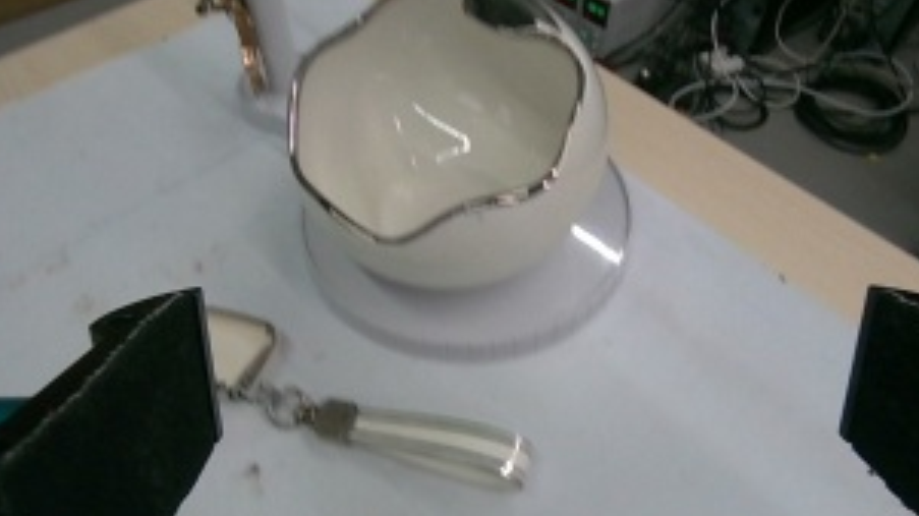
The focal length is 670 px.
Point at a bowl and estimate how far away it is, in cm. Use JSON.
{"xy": [447, 117], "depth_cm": 33.1}
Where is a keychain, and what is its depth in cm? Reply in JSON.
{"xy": [465, 447], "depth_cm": 26.5}
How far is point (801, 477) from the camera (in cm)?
26.9
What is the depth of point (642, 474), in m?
0.270
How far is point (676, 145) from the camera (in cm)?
41.0
